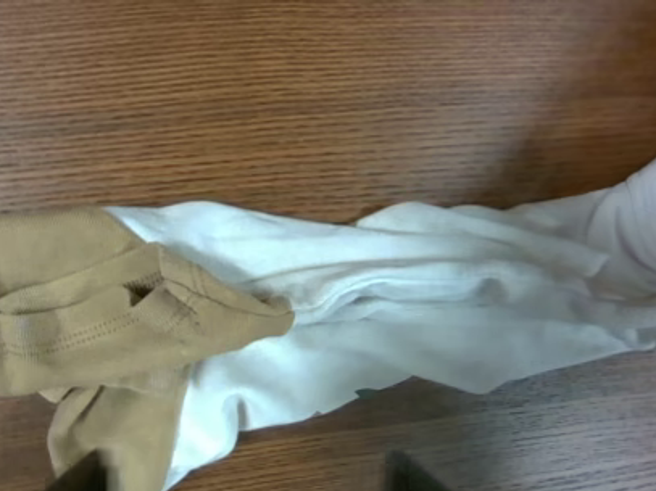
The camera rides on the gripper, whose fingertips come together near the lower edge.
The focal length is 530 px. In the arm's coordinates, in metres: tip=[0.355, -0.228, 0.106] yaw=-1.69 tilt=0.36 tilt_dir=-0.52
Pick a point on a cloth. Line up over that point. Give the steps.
Cloth: pixel (99, 319)
Spot straight below the gripper: (210, 348)
Error right in the picture ≈ -0.041 m
Error up in the picture ≈ 0.010 m
Picture right, in the arm's axes = (cos(yaw), sin(yaw)) = (cos(-1.69), sin(-1.69)) = (-0.119, -0.993)
Picture up, in the arm's axes = (-sin(yaw), cos(yaw)) = (0.993, -0.119)
Move = error right · picture right + error up · picture up = -0.041 · (-0.119, -0.993) + 0.010 · (0.993, -0.119) = (0.015, 0.040) m
New position = tip + move = (0.355, -0.228) + (0.015, 0.040) = (0.370, -0.188) m
Length of the move = √(0.015² + 0.040²) = 0.043 m
Lined up before moving (within 0.02 m)? 0.043 ≥ 0.02, so no
